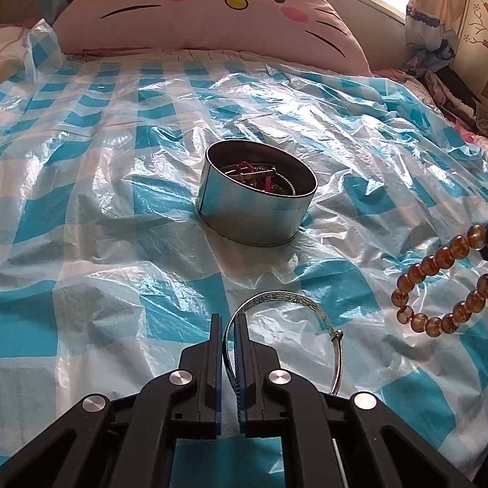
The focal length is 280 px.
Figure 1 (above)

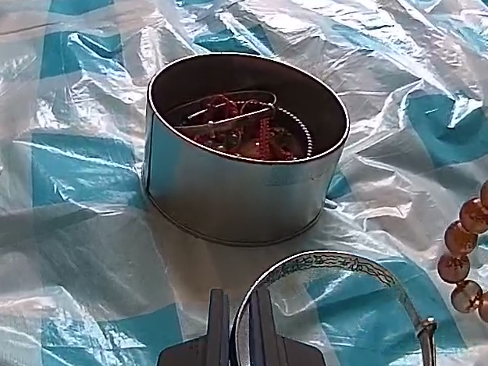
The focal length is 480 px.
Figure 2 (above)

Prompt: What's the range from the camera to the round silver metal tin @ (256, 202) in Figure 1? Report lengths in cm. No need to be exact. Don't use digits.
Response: twenty centimetres

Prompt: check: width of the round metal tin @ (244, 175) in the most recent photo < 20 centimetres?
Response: yes

